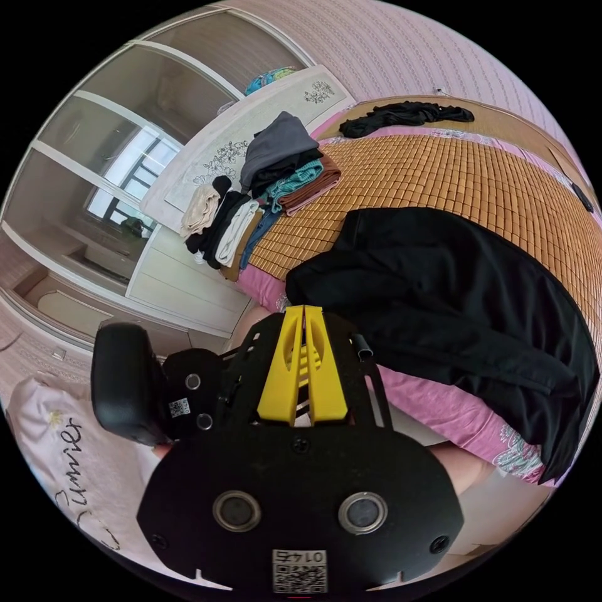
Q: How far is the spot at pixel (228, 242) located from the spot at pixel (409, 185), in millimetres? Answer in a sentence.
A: Measured point to point, the spot at pixel (228, 242) and the spot at pixel (409, 185) are 564 mm apart.
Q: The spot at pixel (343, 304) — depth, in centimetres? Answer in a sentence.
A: The camera sees the spot at pixel (343, 304) at a depth of 30.4 cm.
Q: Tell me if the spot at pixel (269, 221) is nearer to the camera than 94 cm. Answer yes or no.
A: Yes.
